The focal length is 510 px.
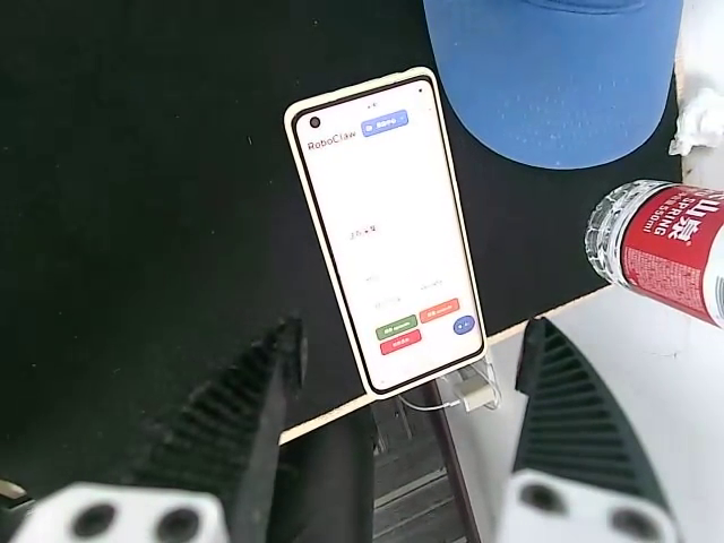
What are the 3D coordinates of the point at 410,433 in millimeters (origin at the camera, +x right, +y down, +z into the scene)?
(134, 416, 1279)

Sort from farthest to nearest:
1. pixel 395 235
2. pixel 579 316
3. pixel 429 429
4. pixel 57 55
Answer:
pixel 429 429 > pixel 579 316 > pixel 395 235 > pixel 57 55

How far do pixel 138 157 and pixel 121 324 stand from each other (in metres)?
0.078

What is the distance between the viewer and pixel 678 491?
47.4 cm

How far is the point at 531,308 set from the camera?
0.319 m

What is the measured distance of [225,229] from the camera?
0.245 meters

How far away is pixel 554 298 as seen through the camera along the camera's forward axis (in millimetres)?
323

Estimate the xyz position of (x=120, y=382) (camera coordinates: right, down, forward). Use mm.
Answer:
(-114, 56, 250)

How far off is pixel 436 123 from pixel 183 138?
12.1 cm

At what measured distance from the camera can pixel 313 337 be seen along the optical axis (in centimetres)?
27.4

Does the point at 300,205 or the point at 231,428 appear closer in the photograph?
the point at 231,428

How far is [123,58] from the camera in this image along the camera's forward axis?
21.2 cm

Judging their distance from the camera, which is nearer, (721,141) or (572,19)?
(572,19)

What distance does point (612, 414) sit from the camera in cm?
9.3

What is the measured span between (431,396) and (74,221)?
1084 millimetres

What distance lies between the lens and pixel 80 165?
218mm

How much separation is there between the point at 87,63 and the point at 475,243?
20.7cm

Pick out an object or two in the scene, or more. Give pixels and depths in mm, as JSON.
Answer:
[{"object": "blue cap", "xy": [554, 67], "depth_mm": 237}, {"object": "red-labelled drink bottle", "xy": [669, 243], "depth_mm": 253}, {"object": "phone", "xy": [385, 226], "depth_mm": 263}]
